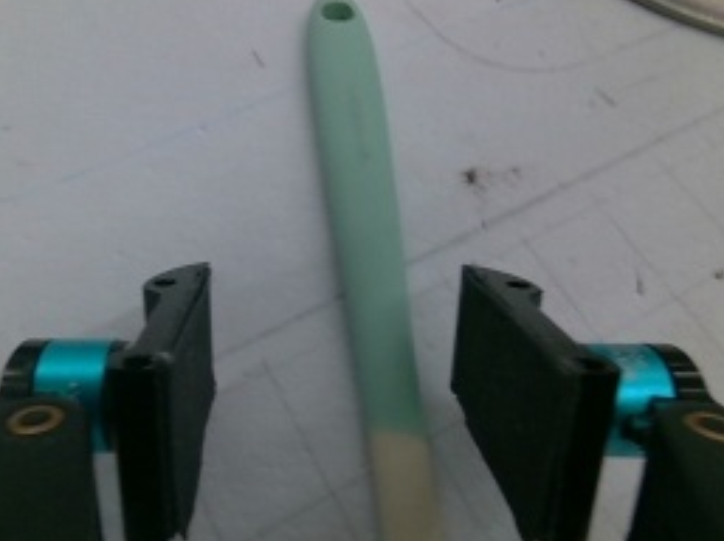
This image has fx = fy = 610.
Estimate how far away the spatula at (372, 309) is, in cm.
12.2
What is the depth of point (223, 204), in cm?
12.9
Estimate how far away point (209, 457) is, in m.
0.106
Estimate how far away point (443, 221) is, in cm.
12.8
